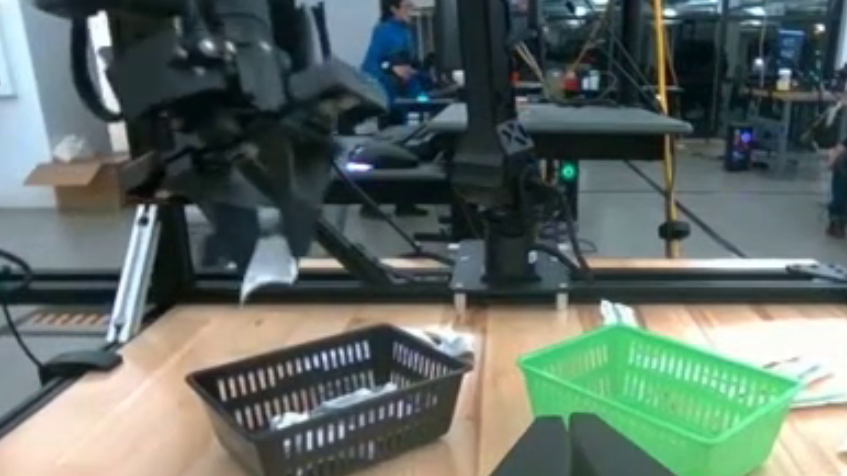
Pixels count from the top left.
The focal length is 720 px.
- Does a 70 mm opening suffice to grasp the black basket across its width? Return JSON.
- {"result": false}
